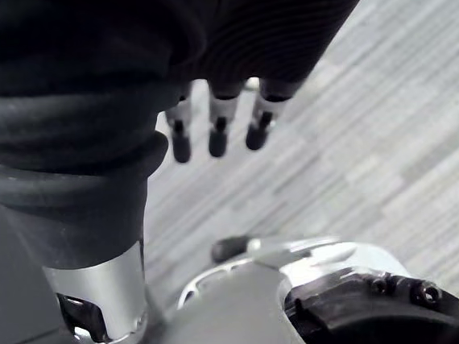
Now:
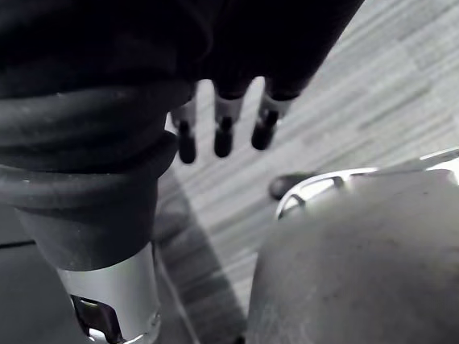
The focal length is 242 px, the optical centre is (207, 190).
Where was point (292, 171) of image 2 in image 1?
[228, 235]
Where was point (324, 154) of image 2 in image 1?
[251, 217]
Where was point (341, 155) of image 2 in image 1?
[265, 216]
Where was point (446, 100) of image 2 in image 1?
[334, 164]
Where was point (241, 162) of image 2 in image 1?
[182, 233]
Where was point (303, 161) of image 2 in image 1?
[235, 226]
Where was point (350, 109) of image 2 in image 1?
[264, 178]
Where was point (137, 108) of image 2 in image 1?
on the gripper
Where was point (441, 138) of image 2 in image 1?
[338, 195]
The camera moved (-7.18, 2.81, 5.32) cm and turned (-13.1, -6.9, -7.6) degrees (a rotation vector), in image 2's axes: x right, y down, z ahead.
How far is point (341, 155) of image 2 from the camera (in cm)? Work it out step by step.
In image 1: (265, 216)
Lens distortion: small
With the camera's turn undone = (265, 216) rotated by (13.1, 6.9, 7.6) degrees = (296, 170)
Disparity in x = 296 − 341 = -45 px
Pixels from centre = 296 − 207 = 89 px
Depth = (focal length × move right − pixels from centre × move ahead) ÷ disparity = (242 × (-7.18) − 89 × 5.32) ÷ (-45) = (-1737.56 − 473.48) ÷ (-45) = -2211.04 ÷ (-45) = 49.1 cm
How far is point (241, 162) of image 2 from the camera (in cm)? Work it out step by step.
In image 1: (182, 233)
Lens distortion: small
With the camera's turn undone = (182, 233) rotated by (13.1, 6.9, 7.6) degrees = (210, 176)
Disparity in x = 210 − 241 = -31 px
Pixels from centre = 210 − 207 = 3 px
Depth = (focal length × move right − pixels from centre × move ahead) ÷ disparity = (242 × (-7.18) − 3 × 5.32) ÷ (-31) = (-1737.56 − 15.96) ÷ (-31) = -1753.52 ÷ (-31) = 56.6 cm
